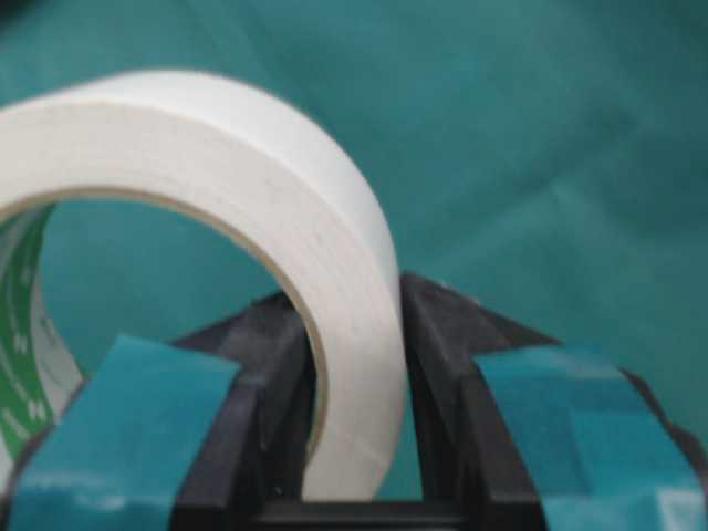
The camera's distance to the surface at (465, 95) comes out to 0.40 m.
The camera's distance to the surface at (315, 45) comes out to 0.42 m.
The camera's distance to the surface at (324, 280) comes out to 0.12 m.
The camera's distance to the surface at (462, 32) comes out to 0.40 m.
